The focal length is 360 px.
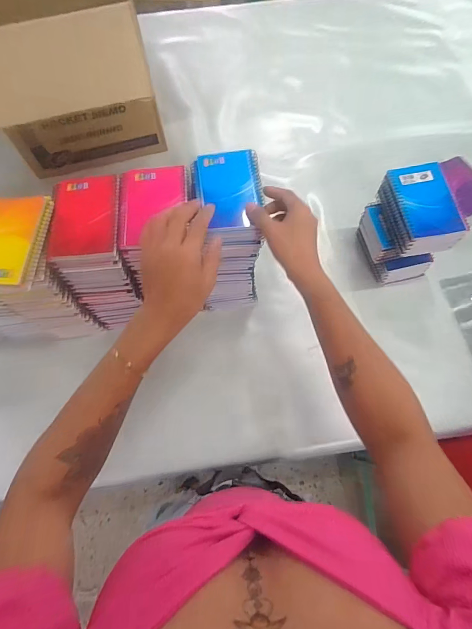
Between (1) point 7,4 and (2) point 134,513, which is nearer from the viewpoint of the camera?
(1) point 7,4

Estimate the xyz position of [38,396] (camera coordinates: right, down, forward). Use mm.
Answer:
(-409, 169, 735)

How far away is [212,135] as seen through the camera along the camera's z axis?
0.879 meters

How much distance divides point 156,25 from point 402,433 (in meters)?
1.197

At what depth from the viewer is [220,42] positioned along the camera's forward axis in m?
1.039

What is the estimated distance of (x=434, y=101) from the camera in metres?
0.992

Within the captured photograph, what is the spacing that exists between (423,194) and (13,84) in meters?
0.683

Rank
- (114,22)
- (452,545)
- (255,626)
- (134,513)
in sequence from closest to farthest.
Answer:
(255,626) → (452,545) → (114,22) → (134,513)

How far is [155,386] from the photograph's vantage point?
0.630 meters

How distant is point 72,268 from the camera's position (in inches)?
19.32

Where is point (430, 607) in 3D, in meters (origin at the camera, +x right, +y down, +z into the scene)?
(0.126, 0.190, 0.230)

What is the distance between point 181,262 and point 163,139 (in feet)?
1.861

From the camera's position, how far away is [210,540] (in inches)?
11.13

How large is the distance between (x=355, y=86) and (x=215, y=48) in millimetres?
421

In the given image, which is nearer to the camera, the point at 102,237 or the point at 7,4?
the point at 102,237

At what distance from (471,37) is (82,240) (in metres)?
1.217

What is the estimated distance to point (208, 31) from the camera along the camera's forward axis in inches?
40.90

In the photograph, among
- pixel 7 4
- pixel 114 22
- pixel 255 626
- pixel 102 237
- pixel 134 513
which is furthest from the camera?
pixel 134 513

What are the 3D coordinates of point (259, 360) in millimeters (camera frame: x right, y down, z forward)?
(43, 85, 651)

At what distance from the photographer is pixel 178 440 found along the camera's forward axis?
596 mm

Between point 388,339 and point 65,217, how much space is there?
57.2 cm

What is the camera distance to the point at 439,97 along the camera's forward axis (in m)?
0.990

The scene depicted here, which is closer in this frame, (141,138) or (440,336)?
(440,336)
